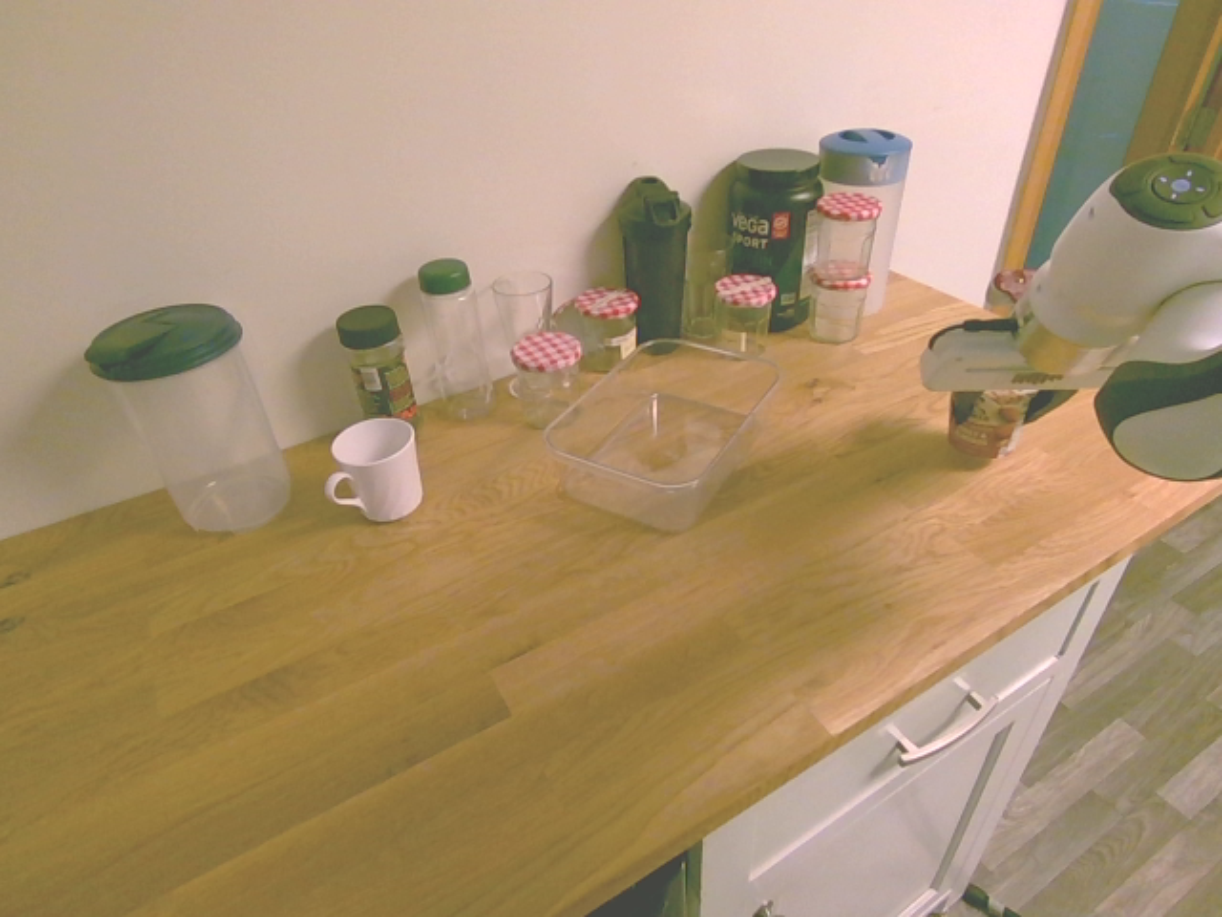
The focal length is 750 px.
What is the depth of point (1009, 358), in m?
0.655
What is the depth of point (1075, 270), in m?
0.535
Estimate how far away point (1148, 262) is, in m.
0.494
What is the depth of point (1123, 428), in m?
0.507
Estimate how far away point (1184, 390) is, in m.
0.464
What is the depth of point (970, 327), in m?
0.642
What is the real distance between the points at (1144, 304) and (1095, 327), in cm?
4.0
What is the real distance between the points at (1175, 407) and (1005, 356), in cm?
19.0
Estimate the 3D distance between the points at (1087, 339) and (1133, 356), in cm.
6.2
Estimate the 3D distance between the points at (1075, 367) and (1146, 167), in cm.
16.7
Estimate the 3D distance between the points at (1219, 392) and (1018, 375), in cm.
23.9
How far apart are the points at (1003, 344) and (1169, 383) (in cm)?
18.6
